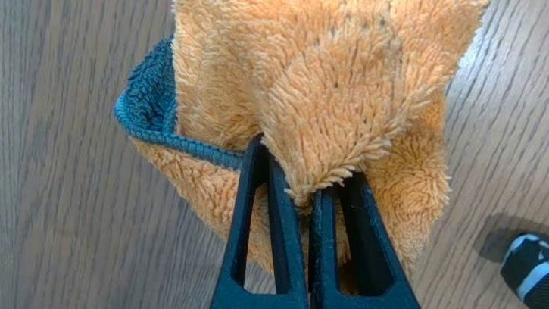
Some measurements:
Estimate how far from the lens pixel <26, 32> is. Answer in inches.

12.3 inches

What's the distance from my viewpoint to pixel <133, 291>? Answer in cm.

36.2 centimeters

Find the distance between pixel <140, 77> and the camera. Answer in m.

0.156 meters

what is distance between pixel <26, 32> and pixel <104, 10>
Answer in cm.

5.7 centimeters

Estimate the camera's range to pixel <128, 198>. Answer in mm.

340 millimeters

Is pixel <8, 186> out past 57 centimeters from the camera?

No

